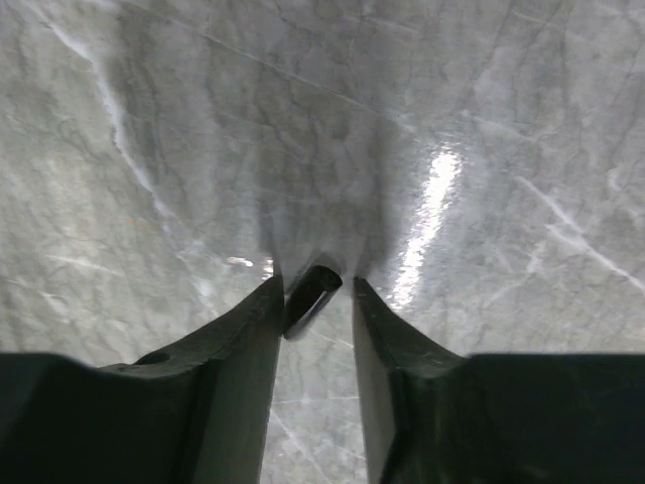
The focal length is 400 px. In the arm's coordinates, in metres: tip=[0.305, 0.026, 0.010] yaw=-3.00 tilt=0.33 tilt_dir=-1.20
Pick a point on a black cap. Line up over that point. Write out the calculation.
Black cap: at (312, 285)
Going straight down, the gripper lands at: (315, 289)
Error right in the image ≈ 0.000 m
Error up in the image ≈ 0.004 m
Image right, in the arm's axes = (cos(yaw), sin(yaw)) = (cos(-3.00), sin(-3.00)) = (-0.990, -0.141)
Image up, in the arm's axes = (-sin(yaw), cos(yaw)) = (0.141, -0.990)
Move = error right × image right + error up × image up = 0.000 × (-0.990, -0.141) + 0.004 × (0.141, -0.990) = (0.001, -0.004) m
New position = tip + move = (0.305, 0.026) + (0.001, -0.004) = (0.306, 0.022) m
Length of the move = √(0.001² + (-0.004)²) = 0.004 m
Lined up already (within 0.02 m)? 0.004 < 0.02, so yes
